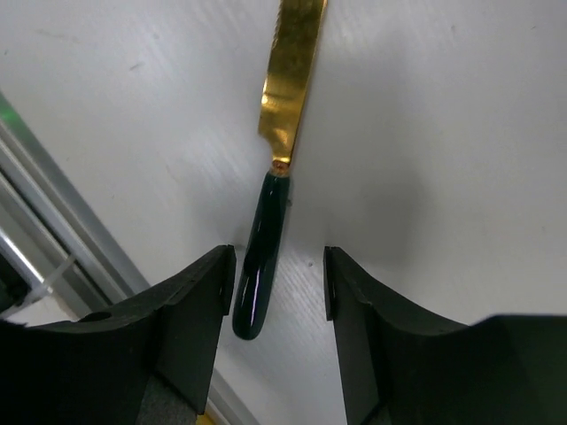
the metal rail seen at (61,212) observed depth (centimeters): 16
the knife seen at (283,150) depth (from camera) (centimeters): 13
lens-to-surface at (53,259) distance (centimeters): 18
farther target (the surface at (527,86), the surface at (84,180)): surface at (84,180)
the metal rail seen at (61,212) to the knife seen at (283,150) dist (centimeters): 11
